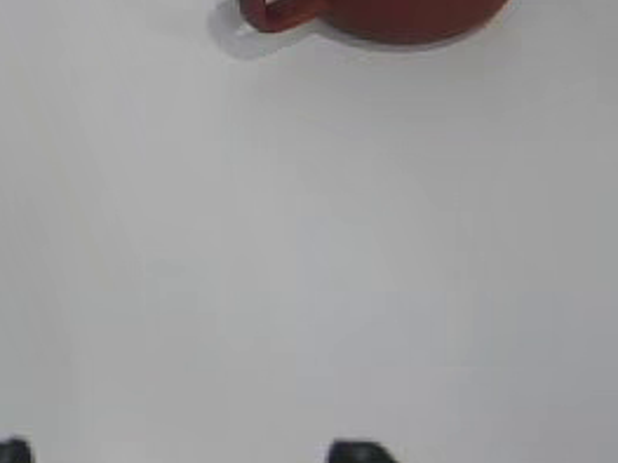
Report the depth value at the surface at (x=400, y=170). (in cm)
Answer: 39.6 centimetres
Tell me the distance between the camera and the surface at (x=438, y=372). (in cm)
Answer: 34.4 centimetres
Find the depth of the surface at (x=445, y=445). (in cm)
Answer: 32.8 centimetres
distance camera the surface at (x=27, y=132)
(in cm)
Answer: 40.6 centimetres
